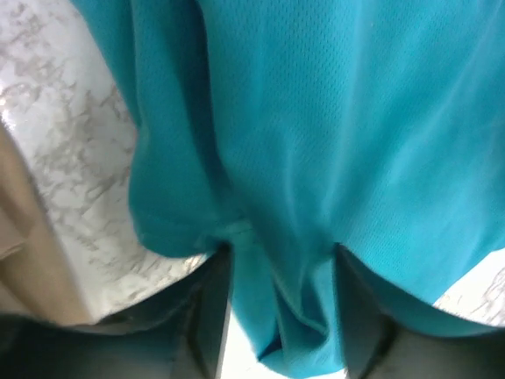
- How far am I from the tan cloth at column 38, row 287, measured at the fingertips?
- Roughly 9.1 cm.
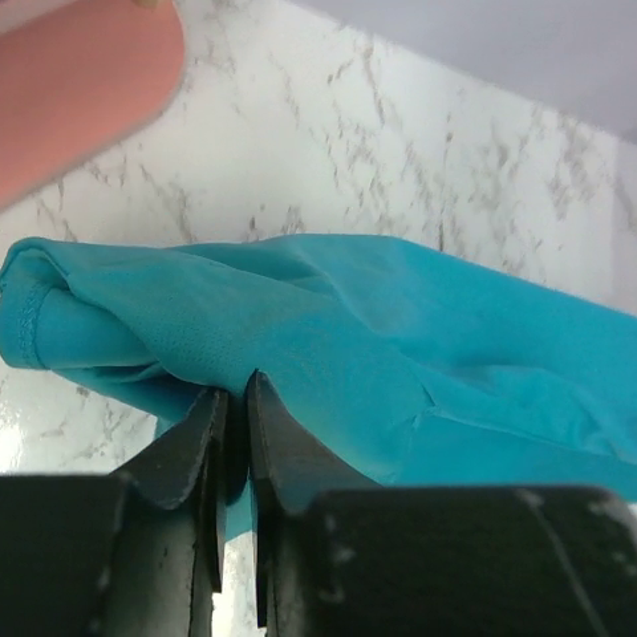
- How far am I from the cloth at column 556, row 365, measured at the fingertips?
- Roughly 23.1 cm.
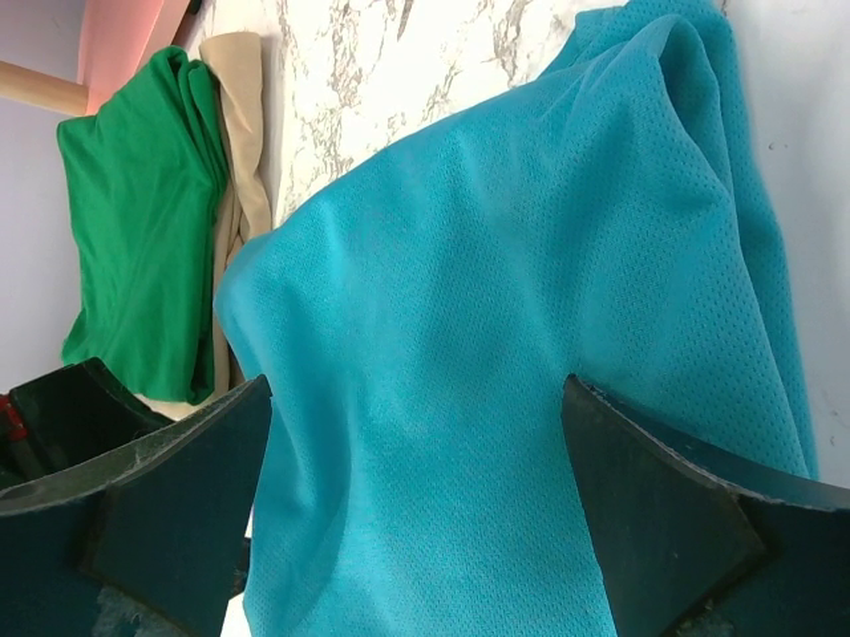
- How far am I from the cloth at column 579, row 224, measured at the fingertips?
- Roughly 6.4 cm.
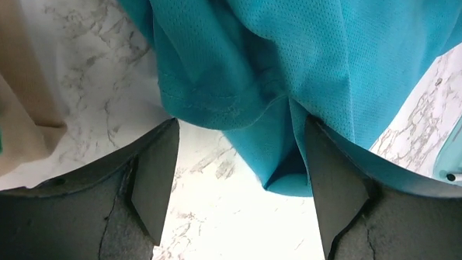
- How far am I from the tan cloth at column 31, row 125, measured at the fingertips?
- Roughly 8.5 cm.
